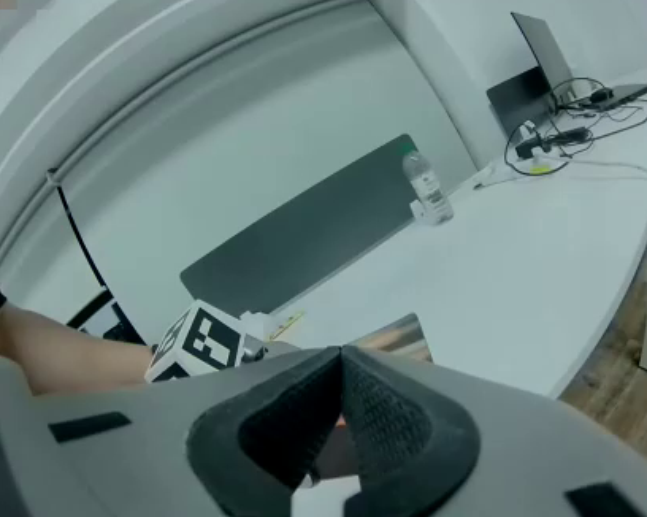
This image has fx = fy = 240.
Can you tell me which is farther away, the point at column 435, row 86 or the point at column 186, row 72?
=> point at column 435, row 86
quick check: the point at column 148, row 57 or the point at column 478, row 262 closer to cam?
=> point at column 478, row 262
Tell me how far into the scene the point at column 327, row 107 sits, measured from the camera. Give it in millimeters.
=> 866
Is the camera more than 200 mm away from the point at column 536, row 214?
=> Yes.
